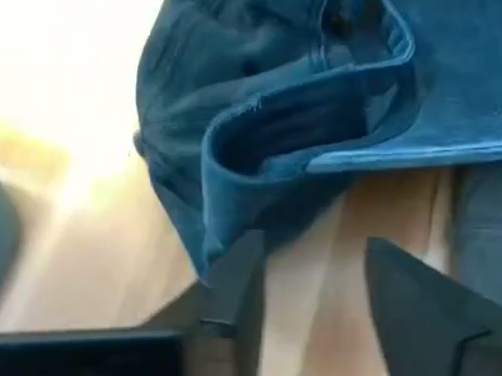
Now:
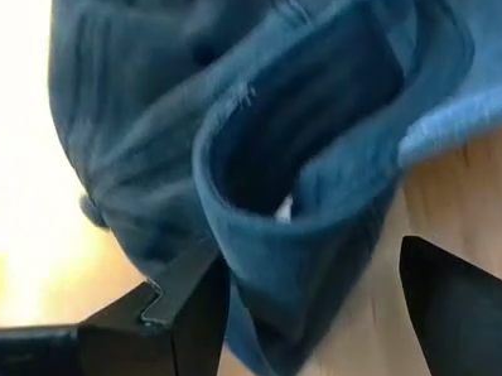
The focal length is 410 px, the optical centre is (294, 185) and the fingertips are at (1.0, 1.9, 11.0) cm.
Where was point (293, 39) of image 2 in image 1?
[297, 82]
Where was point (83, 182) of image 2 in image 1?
[140, 121]
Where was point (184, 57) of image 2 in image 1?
[235, 65]
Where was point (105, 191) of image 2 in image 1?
[152, 133]
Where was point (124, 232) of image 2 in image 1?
[153, 164]
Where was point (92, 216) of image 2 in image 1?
[138, 145]
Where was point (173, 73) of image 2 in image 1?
[224, 73]
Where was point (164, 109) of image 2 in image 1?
[207, 95]
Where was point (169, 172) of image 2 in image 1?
[196, 136]
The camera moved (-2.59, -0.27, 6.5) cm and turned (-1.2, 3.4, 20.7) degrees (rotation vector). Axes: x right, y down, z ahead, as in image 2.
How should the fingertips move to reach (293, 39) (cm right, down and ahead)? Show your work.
Match in image 1: (297, 82)
Lens distortion: small
Without the rotation = (297, 82) rotated by (1.2, -3.4, -20.7) degrees = (235, 83)
Shift in x = 235 - 293 = -58 px
Pixels from centre = 235 - 294 = -59 px
Depth = (focal length * move right - pixels from centre * move ahead) / shift = (410 * (-2.59) - (-59) * 6.5) / (-58) = (-1061.9 - (-383.5)) / (-58) = -678.4 / (-58) = 11.7 cm
Right of the camera = (x - centre x) * depth / focal length = (293 - 294) * 11.7 / 410 = 0.0 cm
Down from the camera = (y - centre y) * depth / focal length = (39 - 185) * 11.7 / 410 = -4.2 cm
Offset = (right, down, depth) - fingertips = (0.0, -4.2, 11.7) - (1.0, 1.9, 11.0) = (-1.0, -6.1, 0.7) cm
Would the fingertips close on that exact spot? no
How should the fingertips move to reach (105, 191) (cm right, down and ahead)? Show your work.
Match in image 1: (152, 133)
Lens distortion: small
Without the rotation = (152, 133) rotated by (1.2, -3.4, -20.7) degrees = (113, 183)
Shift in x = 113 - 105 = 8 px, too small to triangulate
Estimated depth ~ 14.0 cm
Right of the camera = (x - centre x) * depth / focal length = (105 - 294) * 14.0 / 410 = -6.5 cm
Down from the camera = (y - centre y) * depth / focal length = (191 - 185) * 14.0 / 410 = 0.2 cm
Offset = (right, down, depth) - fingertips = (-6.5, 0.2, 14.0) - (1.0, 1.9, 11.0) = (-7.5, -1.7, 3.0) cm
Would the fingertips close on that exact spot? no
